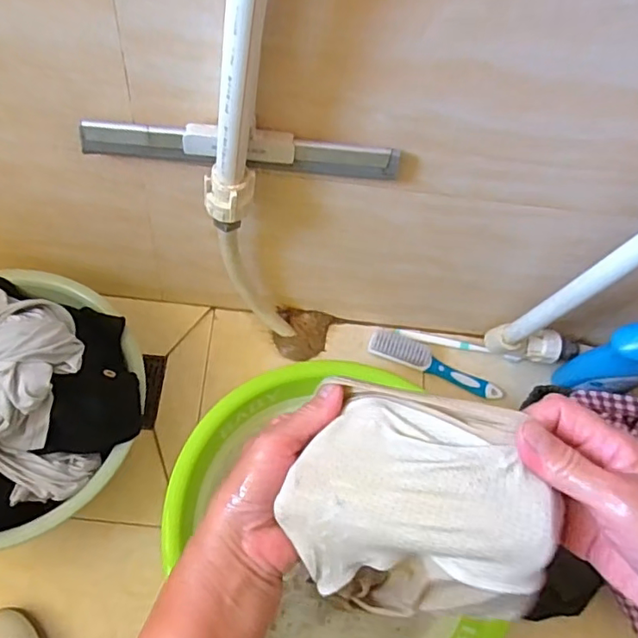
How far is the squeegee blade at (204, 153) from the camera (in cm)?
49.7
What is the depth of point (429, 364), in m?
0.73
